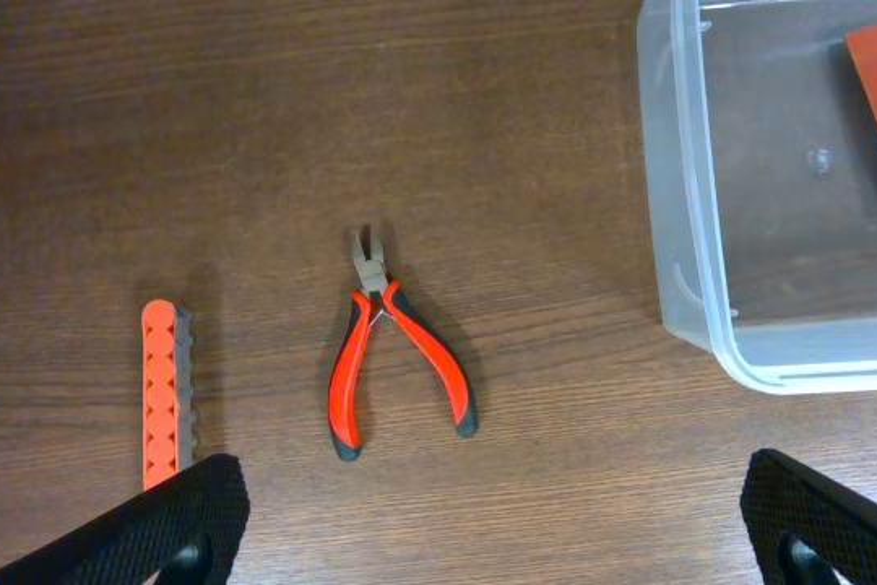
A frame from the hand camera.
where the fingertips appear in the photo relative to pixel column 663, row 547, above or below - Above
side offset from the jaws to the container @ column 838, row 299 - Right: 16.9 centimetres
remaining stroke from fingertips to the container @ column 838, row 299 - 16.1 centimetres
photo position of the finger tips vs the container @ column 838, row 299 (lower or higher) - Lower
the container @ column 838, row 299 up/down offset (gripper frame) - Down: 4.5 centimetres
